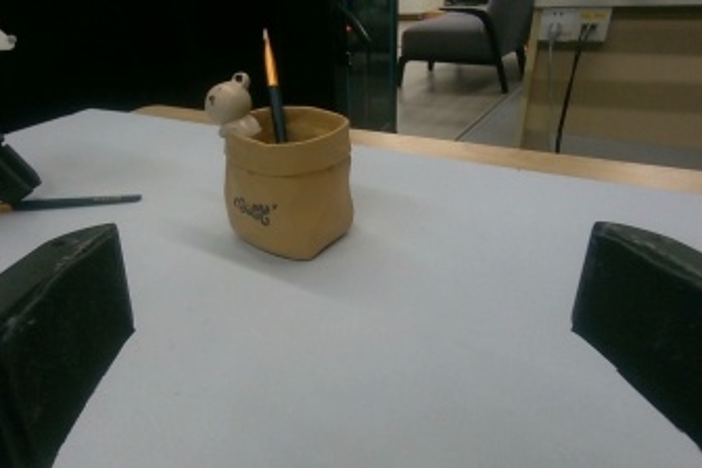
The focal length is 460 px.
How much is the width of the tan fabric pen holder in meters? 0.079 m
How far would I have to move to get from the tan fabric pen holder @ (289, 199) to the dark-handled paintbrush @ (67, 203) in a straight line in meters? 0.226 m
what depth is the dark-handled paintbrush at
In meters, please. 0.379 m
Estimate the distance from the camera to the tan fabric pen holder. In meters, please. 0.263 m
